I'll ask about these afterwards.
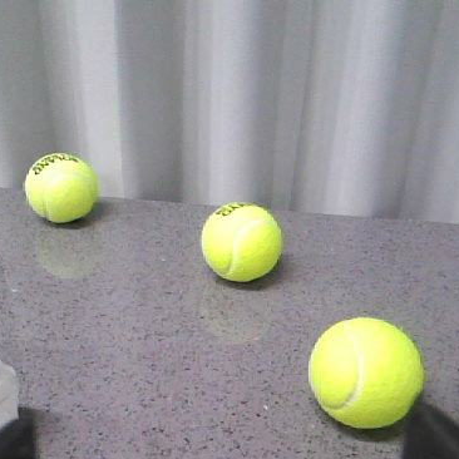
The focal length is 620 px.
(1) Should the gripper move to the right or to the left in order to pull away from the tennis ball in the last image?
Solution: Left
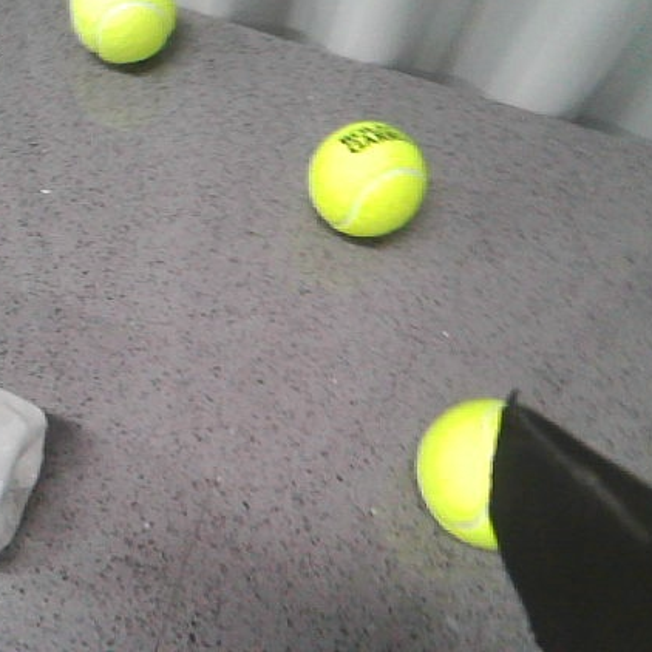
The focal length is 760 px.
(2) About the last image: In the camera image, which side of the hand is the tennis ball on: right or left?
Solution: Left
